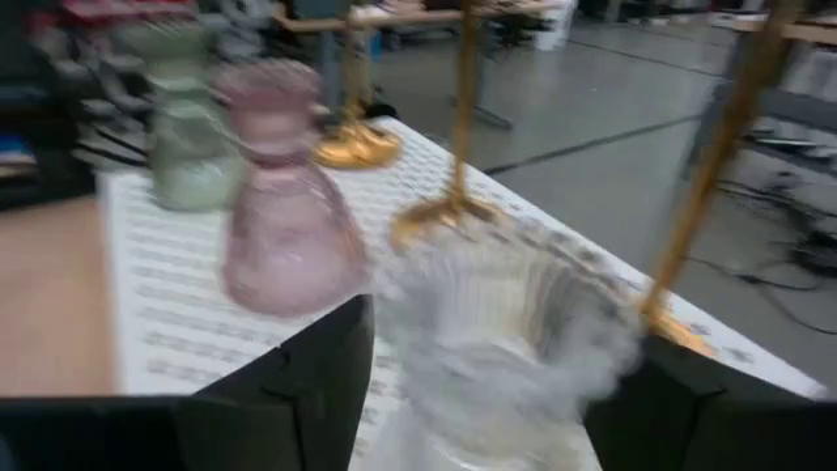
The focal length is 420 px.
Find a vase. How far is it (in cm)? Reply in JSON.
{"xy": [294, 263], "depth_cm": 17.8}
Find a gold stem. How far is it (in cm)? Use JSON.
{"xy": [763, 60], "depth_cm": 9.4}
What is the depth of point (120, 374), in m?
0.156
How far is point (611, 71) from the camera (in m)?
4.138
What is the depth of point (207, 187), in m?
0.243
